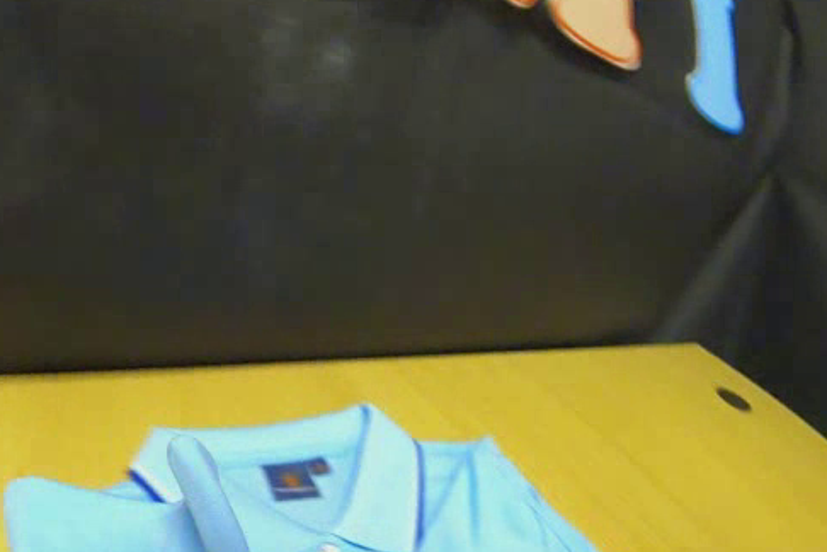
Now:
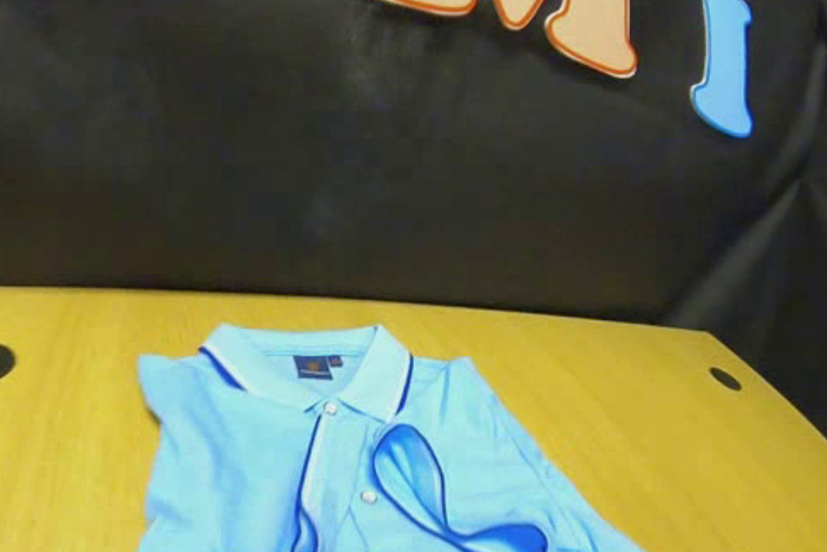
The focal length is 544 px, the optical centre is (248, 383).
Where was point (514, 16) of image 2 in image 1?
out of view
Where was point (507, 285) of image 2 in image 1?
[503, 325]
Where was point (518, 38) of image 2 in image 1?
[520, 16]
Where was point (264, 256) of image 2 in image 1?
[201, 317]
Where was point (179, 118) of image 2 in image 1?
[71, 128]
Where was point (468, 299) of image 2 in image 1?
[458, 346]
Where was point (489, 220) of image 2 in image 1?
[484, 248]
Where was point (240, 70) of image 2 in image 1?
[158, 55]
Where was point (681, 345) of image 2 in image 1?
[682, 366]
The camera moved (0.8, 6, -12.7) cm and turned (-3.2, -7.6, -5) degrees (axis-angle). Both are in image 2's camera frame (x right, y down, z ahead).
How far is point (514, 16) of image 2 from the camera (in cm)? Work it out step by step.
Same point in image 1: out of view, so can't triangulate
Depth ≈ 33.1 cm
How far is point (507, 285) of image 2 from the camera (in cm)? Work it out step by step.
Same point in image 1: (503, 325)
Lens distortion: too large to triangulate
Depth ≈ 53.1 cm
